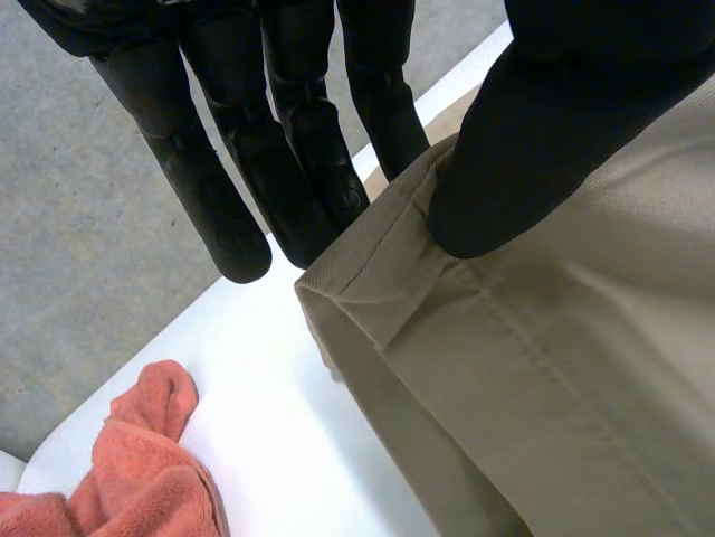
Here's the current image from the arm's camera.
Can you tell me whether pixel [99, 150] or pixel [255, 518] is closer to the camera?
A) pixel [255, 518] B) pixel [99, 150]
A
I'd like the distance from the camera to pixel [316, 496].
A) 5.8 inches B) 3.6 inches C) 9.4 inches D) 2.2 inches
C
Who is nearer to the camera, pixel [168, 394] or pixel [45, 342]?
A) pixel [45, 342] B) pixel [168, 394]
B
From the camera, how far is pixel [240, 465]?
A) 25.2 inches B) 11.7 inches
B
